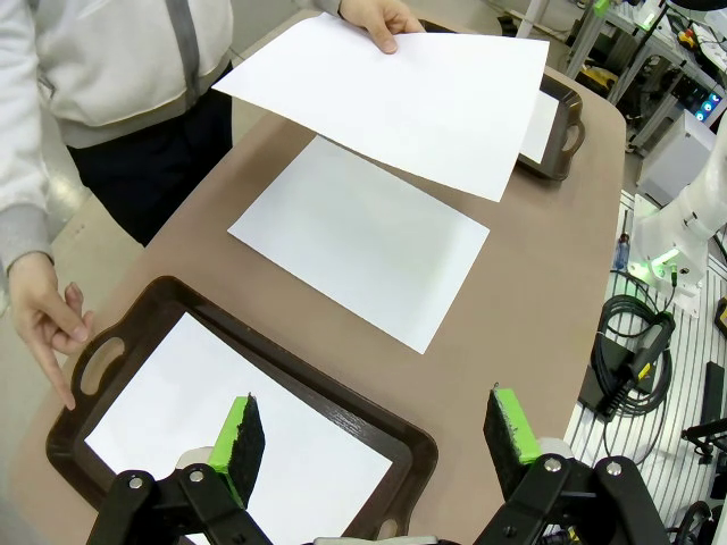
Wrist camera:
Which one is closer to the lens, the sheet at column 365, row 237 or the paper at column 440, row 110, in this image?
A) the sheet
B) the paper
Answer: B
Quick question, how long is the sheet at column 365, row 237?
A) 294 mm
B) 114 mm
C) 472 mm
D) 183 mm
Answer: A
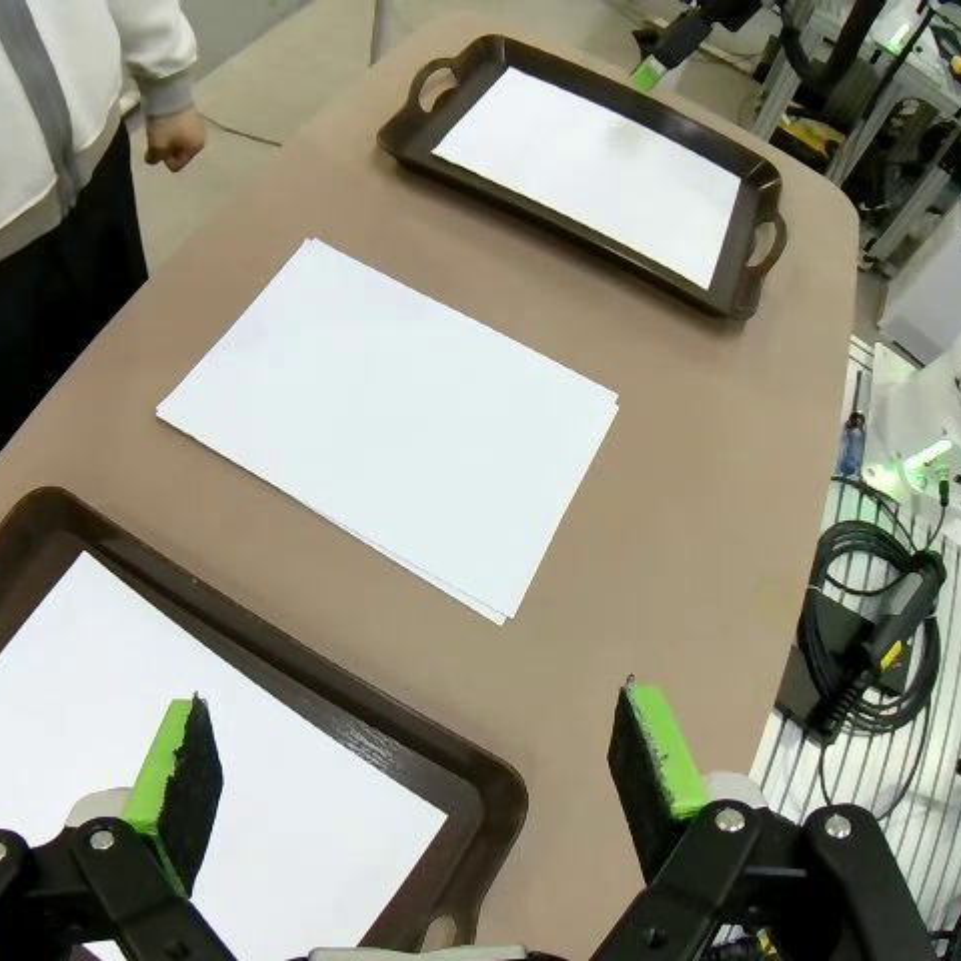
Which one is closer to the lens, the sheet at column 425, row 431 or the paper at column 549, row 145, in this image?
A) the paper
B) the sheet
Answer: B
